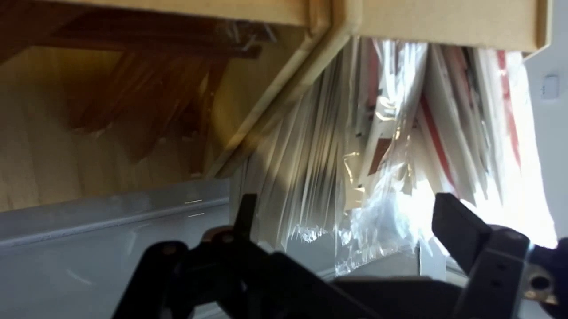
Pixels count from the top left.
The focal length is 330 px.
Prompt: Depth to the sachet at pixel 380,152, please. No need to be exact.
Response: 18 cm.

Prompt: What's the range from the camera to the spot at pixel 169,218? No need to be exact.
Response: 27 cm.

Prompt: The spot at pixel 398,143: more than 9 cm from the lens or not?
Response: Yes.

Prompt: Please determine whether the spot at pixel 520,35 is closer to the camera than the spot at pixel 25,36.
Response: No.

Prompt: Any idea how far the sachet at pixel 380,152 is from the spot at pixel 550,117? No need to be exact.
Response: 180 cm.

Prompt: Can you tell me which is farther away, the spot at pixel 52,263 or the spot at pixel 550,117?
Response: The spot at pixel 550,117.

